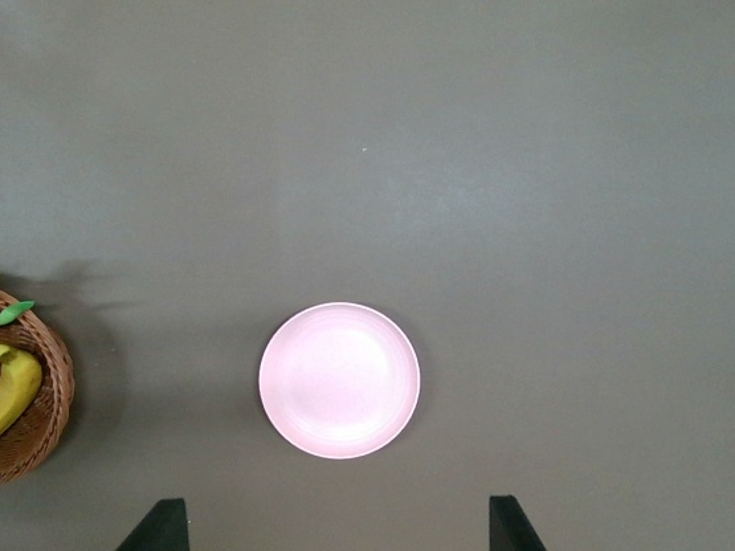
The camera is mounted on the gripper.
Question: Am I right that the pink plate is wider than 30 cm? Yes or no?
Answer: no

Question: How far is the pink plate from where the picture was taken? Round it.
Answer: 64 cm

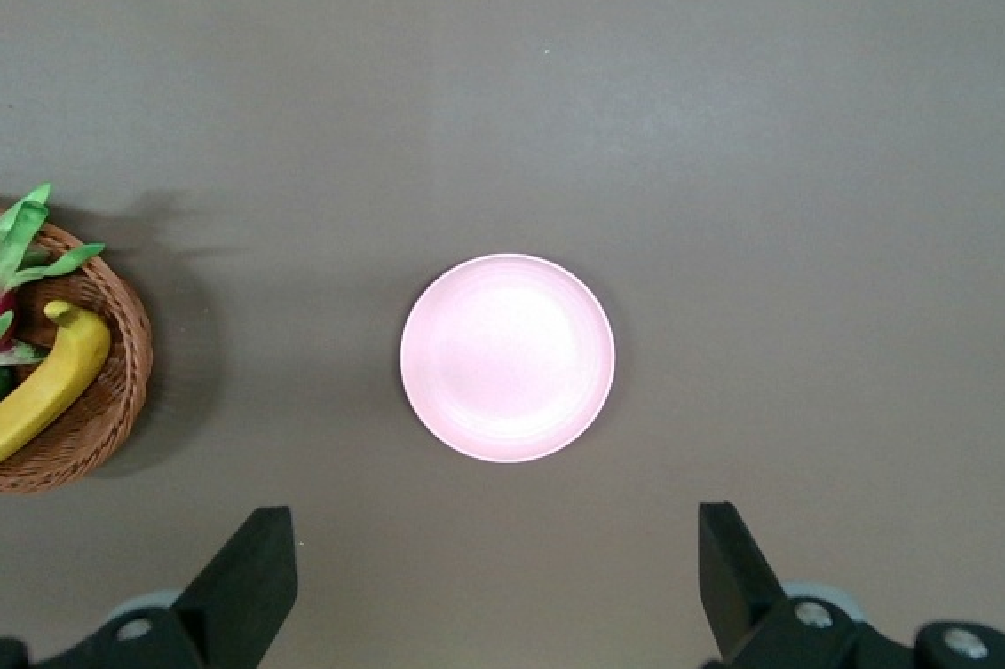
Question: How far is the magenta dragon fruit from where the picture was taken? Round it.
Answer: 54 cm

